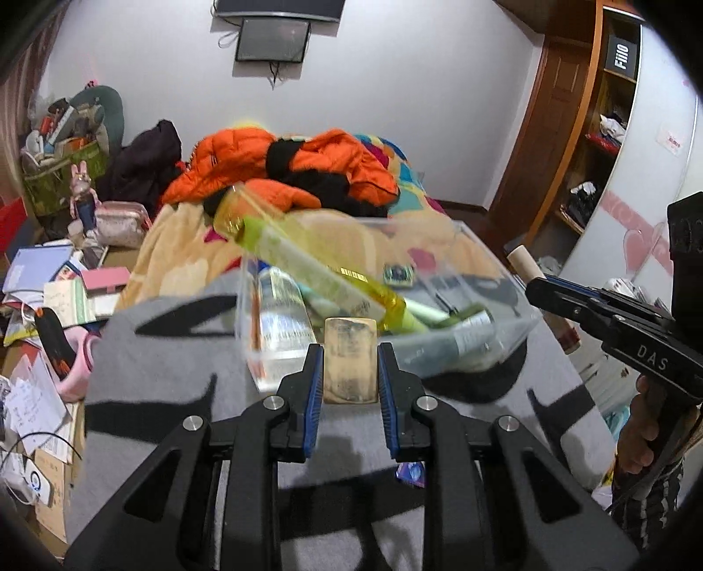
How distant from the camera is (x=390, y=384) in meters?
0.090

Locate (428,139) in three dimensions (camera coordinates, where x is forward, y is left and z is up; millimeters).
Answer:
(1794, -581, 1099)

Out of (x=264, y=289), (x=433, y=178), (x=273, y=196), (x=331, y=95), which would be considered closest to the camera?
(x=264, y=289)

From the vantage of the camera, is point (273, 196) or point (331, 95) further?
point (331, 95)

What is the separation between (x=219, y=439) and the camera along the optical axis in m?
0.063

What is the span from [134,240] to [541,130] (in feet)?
8.653

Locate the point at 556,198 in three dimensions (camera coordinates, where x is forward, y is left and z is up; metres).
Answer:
(1.107, -1.119, 0.466)

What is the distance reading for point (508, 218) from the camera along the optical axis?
207.2cm

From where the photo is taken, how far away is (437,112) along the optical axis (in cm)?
163.2

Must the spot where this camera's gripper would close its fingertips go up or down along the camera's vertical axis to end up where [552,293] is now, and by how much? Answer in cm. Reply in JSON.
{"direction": "up", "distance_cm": 2.9}

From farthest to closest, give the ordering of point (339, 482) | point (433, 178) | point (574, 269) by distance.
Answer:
point (433, 178) > point (574, 269) > point (339, 482)

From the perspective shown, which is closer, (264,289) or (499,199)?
(264,289)

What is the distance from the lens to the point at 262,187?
50.5 cm

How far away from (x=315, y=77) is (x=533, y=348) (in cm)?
173.3

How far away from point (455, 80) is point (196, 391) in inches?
87.14

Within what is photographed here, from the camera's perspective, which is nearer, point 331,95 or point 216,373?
point 216,373

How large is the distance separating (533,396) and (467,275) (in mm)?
168

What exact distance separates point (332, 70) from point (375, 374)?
1.783 m

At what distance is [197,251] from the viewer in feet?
1.675

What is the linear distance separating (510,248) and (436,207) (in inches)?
48.78

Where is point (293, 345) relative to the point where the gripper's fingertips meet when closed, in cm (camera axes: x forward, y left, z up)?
(8.2, 4.7, -1.6)

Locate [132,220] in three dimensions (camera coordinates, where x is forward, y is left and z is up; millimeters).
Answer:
(577, 636, 184)

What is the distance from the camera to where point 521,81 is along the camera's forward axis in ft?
4.853

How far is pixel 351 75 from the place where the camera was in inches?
52.18

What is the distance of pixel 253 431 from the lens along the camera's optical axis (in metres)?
0.063

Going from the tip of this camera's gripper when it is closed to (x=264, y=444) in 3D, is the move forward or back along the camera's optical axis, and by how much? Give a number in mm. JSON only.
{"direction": "back", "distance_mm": 71}

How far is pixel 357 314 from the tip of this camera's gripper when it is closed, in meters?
0.092
